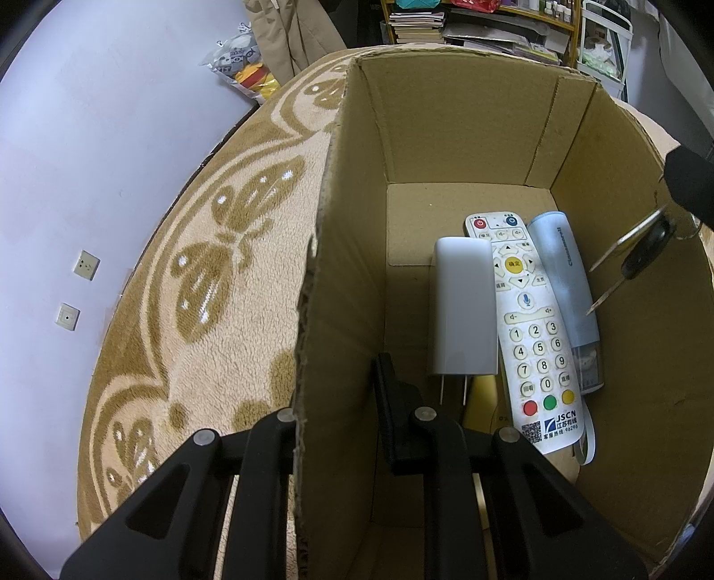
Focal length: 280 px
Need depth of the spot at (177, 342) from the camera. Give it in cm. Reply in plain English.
From the lens, the spot at (177, 342) is about 20.9 centimetres away.
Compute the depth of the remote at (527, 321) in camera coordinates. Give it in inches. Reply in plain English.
The range from the camera to the remote at (527, 321) is 4.8 inches.
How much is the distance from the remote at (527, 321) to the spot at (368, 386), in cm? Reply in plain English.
From the remote at (527, 321) to the spot at (368, 386) it is 8.8 centimetres.
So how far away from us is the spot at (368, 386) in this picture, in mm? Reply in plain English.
Seen from the camera, the spot at (368, 386) lies at a depth of 112 millimetres.
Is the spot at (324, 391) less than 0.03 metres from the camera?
no
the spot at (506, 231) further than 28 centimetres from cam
no
